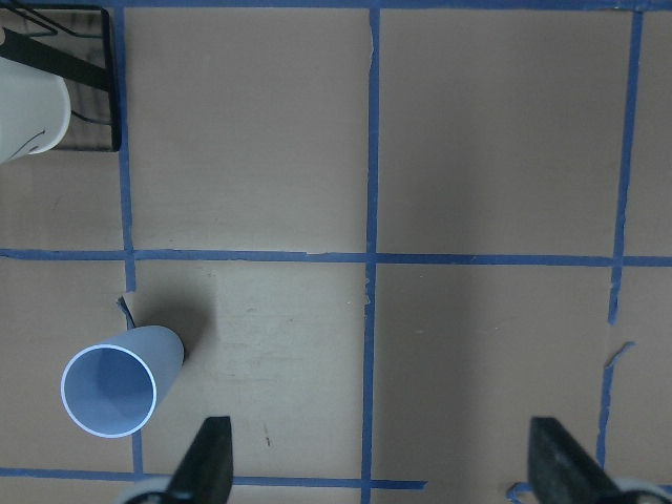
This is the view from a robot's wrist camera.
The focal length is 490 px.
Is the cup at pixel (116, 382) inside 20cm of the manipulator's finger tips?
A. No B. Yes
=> A. No
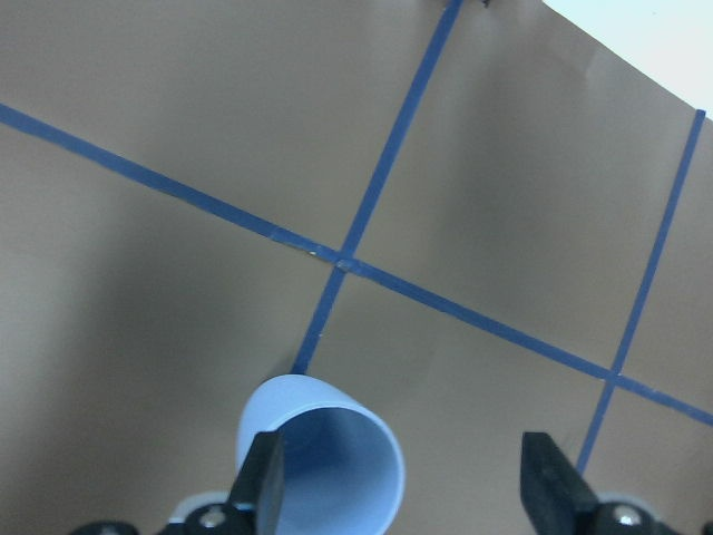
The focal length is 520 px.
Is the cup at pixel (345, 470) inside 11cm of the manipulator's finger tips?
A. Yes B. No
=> B. No
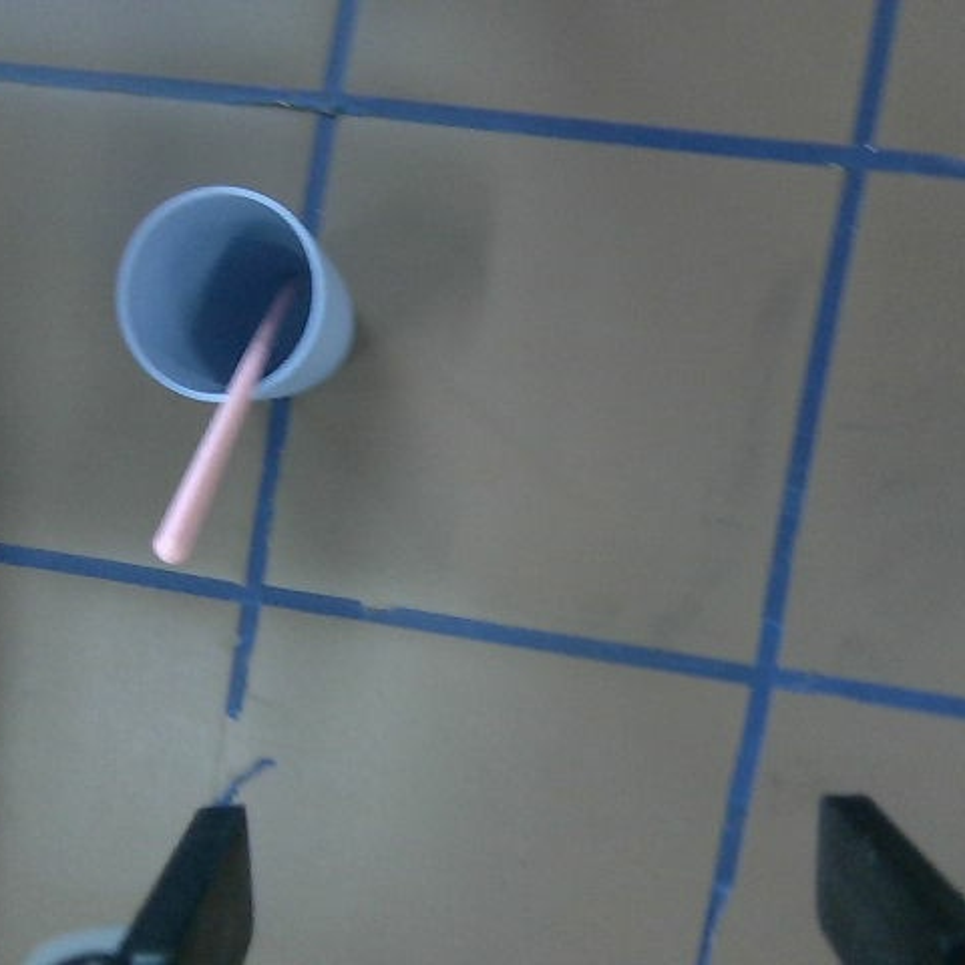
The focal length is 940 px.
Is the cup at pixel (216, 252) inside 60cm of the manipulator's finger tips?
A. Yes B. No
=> A. Yes
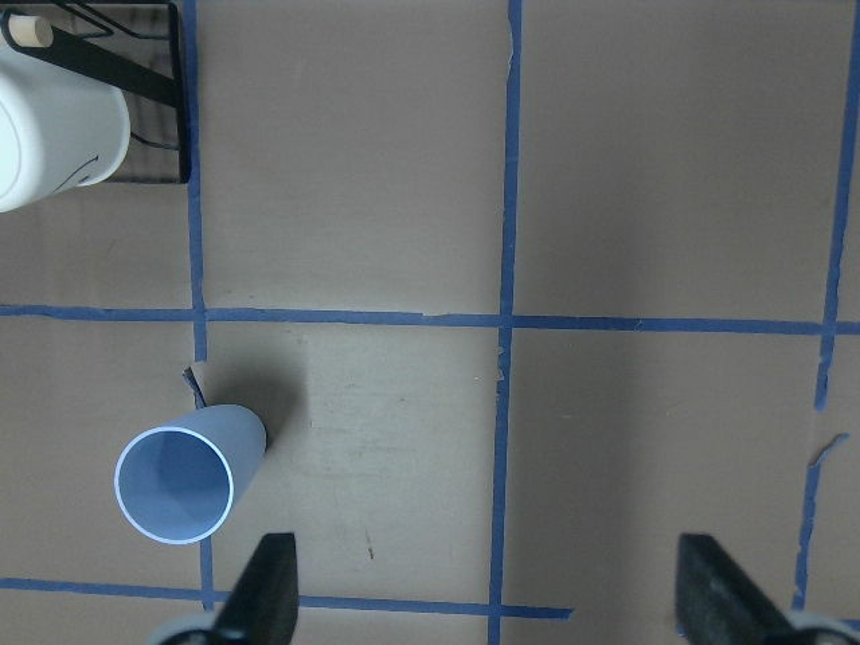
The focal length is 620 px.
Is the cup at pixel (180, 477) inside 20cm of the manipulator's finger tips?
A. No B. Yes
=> A. No
